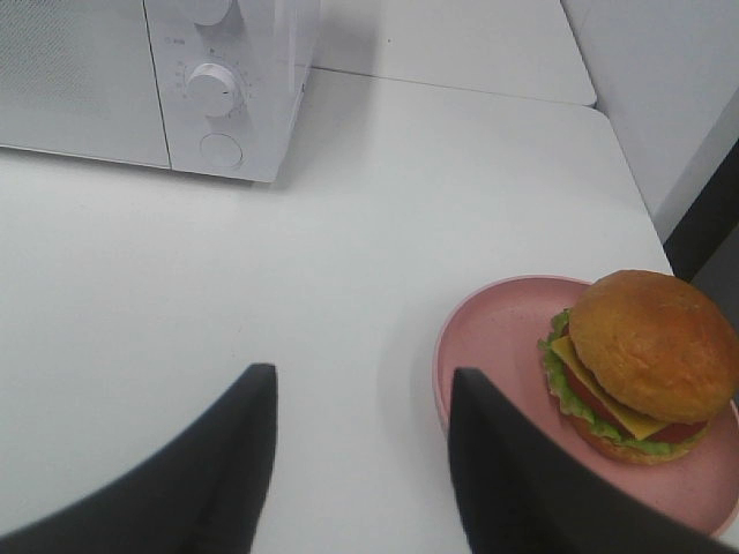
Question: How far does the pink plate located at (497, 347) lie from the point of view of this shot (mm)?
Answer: 420

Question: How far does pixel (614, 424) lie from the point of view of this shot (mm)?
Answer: 351

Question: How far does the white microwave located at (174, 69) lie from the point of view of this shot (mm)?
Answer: 441

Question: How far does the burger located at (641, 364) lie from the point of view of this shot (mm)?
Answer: 331

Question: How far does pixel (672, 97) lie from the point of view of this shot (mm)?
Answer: 556

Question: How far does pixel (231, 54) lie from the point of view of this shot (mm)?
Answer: 431

